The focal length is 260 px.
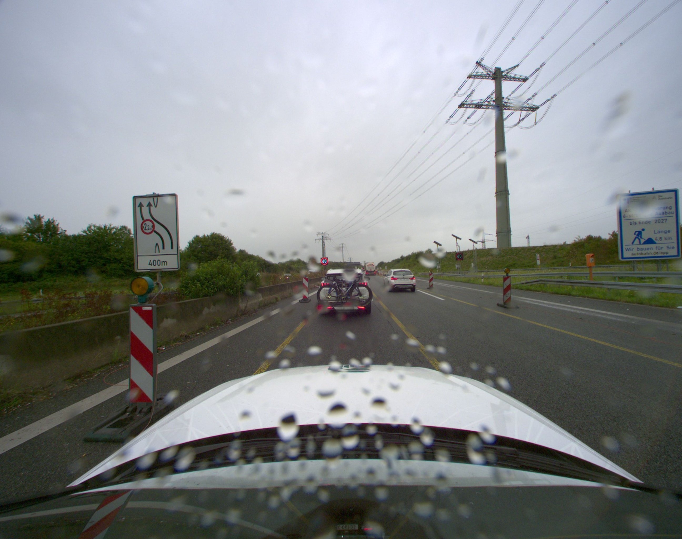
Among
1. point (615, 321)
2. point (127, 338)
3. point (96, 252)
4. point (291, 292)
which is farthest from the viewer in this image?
point (96, 252)

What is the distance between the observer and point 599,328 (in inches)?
239

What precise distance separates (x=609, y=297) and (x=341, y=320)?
12297 millimetres

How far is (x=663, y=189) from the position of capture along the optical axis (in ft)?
51.1

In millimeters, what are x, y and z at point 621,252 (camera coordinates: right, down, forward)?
(17454, -962, 16157)

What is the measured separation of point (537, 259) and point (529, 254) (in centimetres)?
316

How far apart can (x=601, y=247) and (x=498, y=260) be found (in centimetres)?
1746

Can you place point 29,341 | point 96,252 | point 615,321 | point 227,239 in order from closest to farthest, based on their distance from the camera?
point 29,341 → point 615,321 → point 96,252 → point 227,239

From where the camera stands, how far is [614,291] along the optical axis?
1179 cm

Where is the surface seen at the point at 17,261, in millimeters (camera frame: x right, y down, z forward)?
(-50179, -988, 38974)

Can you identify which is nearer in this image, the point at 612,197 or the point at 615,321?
the point at 615,321

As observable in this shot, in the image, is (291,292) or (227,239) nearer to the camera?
(291,292)

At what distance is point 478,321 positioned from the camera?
7.20m

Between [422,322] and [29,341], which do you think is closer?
[29,341]

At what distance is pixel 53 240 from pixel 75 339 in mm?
66105

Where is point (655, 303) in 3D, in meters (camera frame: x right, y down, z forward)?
(11.51, 1.31, 9.47)

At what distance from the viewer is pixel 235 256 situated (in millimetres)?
70240

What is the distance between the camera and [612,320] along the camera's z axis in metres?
6.88

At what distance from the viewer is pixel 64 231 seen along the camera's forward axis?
162ft

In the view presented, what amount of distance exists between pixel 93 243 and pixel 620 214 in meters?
69.8

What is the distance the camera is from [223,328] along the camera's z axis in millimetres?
6837

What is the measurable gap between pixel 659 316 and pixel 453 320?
5906 millimetres

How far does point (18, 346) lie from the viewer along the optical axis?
322 centimetres
